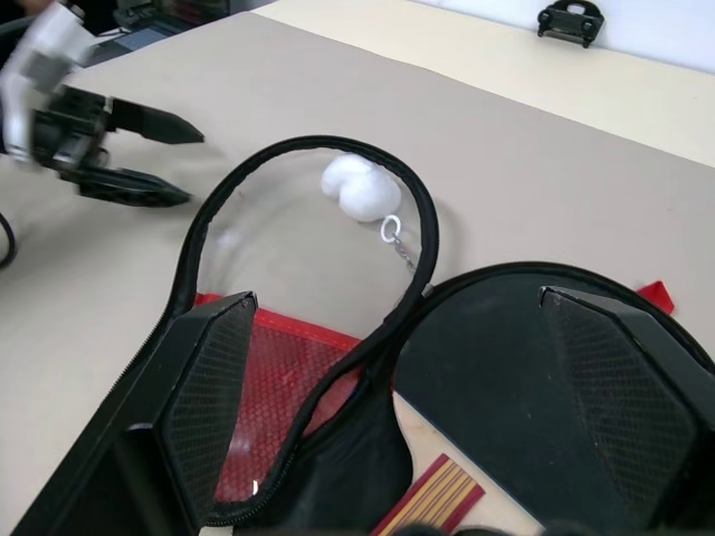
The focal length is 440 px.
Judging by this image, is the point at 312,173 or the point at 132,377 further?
the point at 312,173

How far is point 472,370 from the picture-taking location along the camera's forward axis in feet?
0.820

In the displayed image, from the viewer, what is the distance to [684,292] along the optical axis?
295 millimetres

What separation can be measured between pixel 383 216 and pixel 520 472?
0.198 meters

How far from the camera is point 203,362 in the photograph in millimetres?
72

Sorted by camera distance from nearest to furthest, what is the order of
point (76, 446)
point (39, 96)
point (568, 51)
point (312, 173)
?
point (76, 446) → point (39, 96) → point (312, 173) → point (568, 51)

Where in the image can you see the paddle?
(526,356)

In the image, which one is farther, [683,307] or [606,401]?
[683,307]

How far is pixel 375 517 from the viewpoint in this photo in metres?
0.201

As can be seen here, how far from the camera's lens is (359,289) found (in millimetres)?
312

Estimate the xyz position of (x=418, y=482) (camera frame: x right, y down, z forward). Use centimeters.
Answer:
(3.1, 10.2, 20.9)

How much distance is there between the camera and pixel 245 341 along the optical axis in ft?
0.322

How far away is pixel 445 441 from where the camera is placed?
222mm

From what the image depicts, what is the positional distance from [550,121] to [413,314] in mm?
310

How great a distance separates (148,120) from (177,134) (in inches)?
0.96

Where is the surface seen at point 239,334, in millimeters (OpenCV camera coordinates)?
(-24, 14, 94)

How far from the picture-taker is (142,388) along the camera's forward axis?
64mm

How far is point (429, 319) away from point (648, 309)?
0.451 ft
